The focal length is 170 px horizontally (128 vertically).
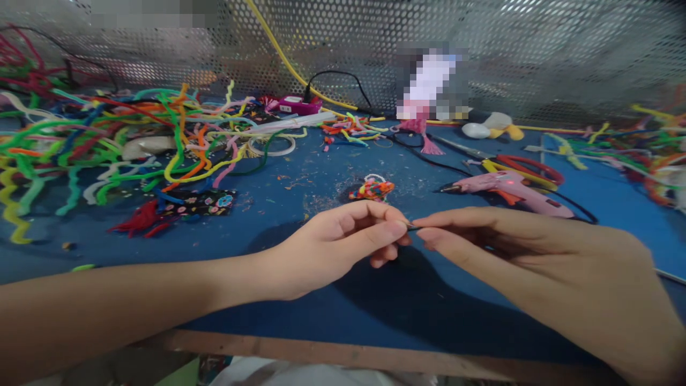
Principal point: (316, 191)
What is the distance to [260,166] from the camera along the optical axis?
28.1cm

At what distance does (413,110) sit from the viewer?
43.7 centimetres

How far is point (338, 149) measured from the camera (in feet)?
1.07

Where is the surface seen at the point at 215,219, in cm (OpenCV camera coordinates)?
(-12.6, 4.6, 21.0)

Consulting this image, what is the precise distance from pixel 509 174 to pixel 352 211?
0.30 metres

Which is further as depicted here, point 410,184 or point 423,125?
point 423,125

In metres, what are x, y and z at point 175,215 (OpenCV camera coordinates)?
(-0.176, 0.039, 0.210)

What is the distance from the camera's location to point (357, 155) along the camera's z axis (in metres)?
0.32

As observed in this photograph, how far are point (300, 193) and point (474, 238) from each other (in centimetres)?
19.3

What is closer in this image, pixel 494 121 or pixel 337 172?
pixel 337 172

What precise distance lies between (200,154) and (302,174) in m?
0.17

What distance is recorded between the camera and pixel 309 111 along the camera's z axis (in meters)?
0.40

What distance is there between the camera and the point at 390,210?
14.1cm

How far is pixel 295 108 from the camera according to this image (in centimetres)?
40.1

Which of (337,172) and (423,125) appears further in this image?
(423,125)

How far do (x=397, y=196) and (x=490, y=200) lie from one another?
0.15 metres

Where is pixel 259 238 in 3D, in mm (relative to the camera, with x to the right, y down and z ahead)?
(-67, 73, 199)

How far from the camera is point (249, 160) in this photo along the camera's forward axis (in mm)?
291

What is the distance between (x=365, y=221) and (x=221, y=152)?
0.29 meters

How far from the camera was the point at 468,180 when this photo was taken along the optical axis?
25.6 centimetres

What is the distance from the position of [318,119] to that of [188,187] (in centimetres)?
31.7
